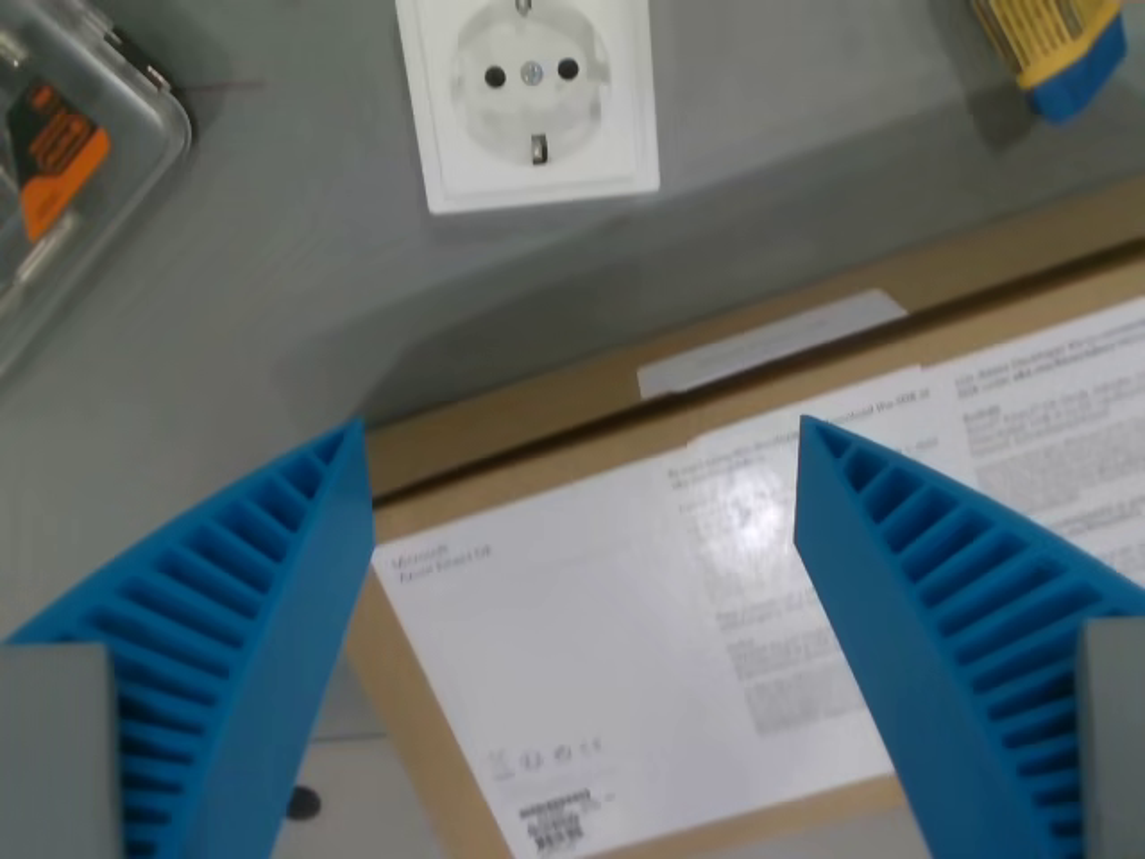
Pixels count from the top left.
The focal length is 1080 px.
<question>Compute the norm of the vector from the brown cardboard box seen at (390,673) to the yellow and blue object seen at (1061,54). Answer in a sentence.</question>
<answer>From the brown cardboard box seen at (390,673) to the yellow and blue object seen at (1061,54) it is 25.3 cm.</answer>
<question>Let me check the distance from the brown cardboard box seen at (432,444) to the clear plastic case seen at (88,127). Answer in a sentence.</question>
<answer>The real-world distance between the brown cardboard box seen at (432,444) and the clear plastic case seen at (88,127) is approximately 12.7 cm.</answer>
